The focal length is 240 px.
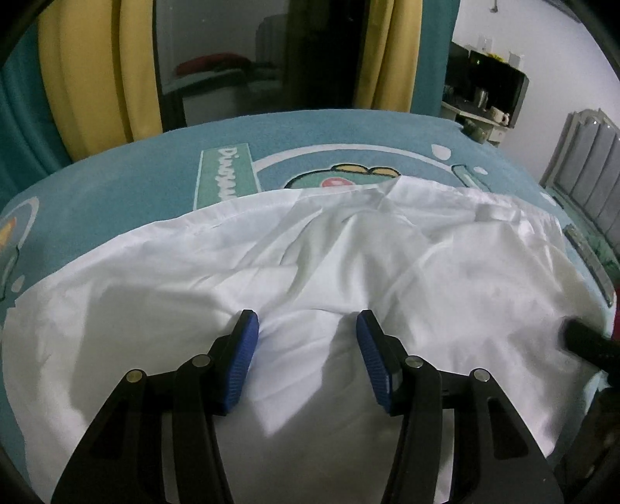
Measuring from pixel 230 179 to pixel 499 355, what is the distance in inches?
10.97

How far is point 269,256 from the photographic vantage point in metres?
0.158

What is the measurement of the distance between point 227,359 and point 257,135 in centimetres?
31.7

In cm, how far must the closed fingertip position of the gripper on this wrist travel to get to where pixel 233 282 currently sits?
4.7

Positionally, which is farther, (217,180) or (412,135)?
(412,135)

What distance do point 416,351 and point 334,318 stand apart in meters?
0.048

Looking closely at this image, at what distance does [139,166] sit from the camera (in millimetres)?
261

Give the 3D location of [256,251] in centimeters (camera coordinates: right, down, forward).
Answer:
(-3.5, -0.2, 16.3)

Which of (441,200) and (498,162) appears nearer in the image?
(441,200)

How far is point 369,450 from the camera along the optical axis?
8.2cm

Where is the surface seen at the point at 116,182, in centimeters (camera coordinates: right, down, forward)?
(-25.5, -9.5, 23.6)

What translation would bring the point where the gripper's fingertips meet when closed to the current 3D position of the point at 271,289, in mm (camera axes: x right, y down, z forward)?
(-20, -14, 5)

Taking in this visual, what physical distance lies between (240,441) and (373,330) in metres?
0.082

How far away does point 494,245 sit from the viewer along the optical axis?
0.553 ft

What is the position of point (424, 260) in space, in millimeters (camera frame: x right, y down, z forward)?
(76, 4, 143)

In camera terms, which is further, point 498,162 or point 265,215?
point 498,162

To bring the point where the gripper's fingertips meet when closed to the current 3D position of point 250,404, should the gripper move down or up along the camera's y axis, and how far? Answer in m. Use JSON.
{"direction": "down", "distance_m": 0.036}

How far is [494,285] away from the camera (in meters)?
0.143

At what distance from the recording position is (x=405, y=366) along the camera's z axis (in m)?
0.072

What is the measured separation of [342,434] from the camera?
0.294 ft

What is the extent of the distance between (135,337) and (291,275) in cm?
10.7

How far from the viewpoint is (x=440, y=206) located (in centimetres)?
20.9

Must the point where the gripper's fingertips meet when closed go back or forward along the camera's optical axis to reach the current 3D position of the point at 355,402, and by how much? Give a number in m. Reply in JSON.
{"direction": "back", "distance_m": 0.032}

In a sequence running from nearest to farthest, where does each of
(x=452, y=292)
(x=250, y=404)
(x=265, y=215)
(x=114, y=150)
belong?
(x=250, y=404)
(x=452, y=292)
(x=265, y=215)
(x=114, y=150)

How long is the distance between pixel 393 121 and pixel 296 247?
394mm

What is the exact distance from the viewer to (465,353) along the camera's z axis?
0.354ft

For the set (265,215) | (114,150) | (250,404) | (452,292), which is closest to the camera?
(250,404)
